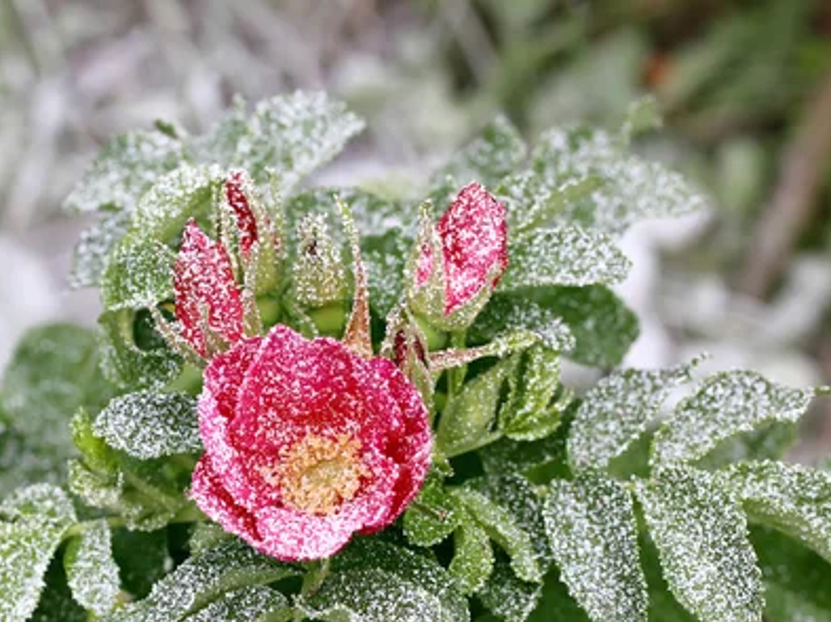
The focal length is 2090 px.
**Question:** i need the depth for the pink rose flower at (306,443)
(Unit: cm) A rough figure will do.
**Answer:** 39

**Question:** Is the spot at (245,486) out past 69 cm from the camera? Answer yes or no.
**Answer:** No

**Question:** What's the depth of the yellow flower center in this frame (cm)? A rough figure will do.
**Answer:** 39

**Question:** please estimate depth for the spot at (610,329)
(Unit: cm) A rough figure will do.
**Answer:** 46

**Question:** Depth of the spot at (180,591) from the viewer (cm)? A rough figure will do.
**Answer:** 39

